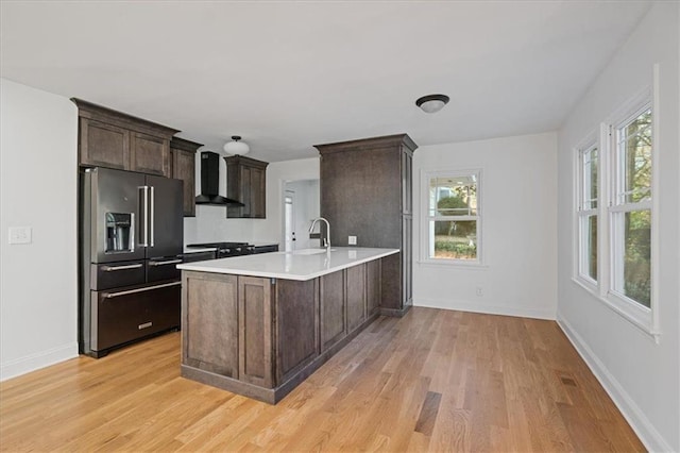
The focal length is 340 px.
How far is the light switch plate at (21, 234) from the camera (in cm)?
278.3
